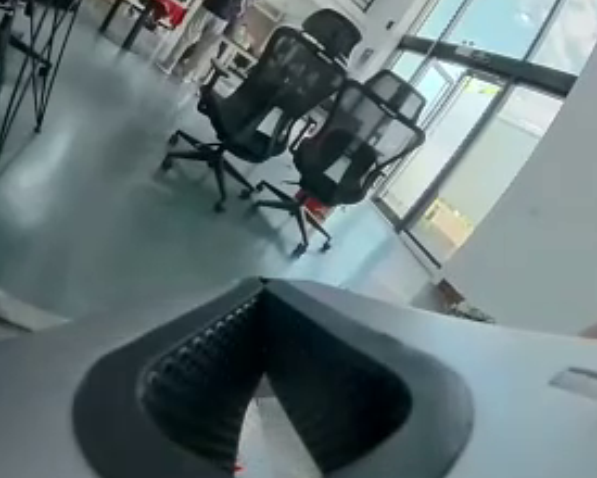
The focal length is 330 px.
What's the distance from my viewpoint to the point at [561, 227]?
2.64 metres.
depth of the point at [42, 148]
1.07 metres.
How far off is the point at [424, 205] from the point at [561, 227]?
1.76 metres.
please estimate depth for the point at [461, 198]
3.83 metres.
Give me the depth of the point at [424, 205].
4.19 metres.
